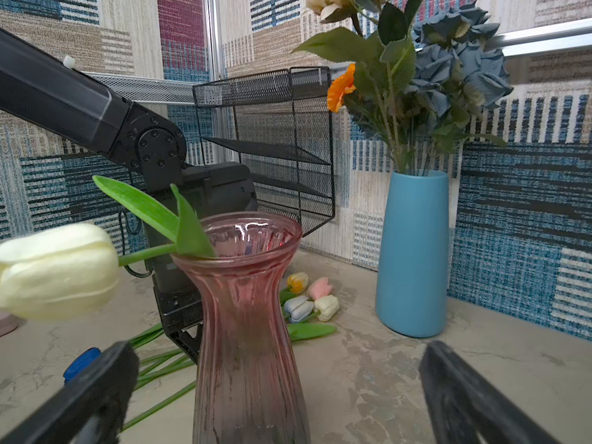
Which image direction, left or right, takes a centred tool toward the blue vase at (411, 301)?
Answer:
Right
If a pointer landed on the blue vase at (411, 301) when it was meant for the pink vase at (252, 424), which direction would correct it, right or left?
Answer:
Left
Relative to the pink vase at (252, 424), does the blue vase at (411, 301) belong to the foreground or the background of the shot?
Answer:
The background
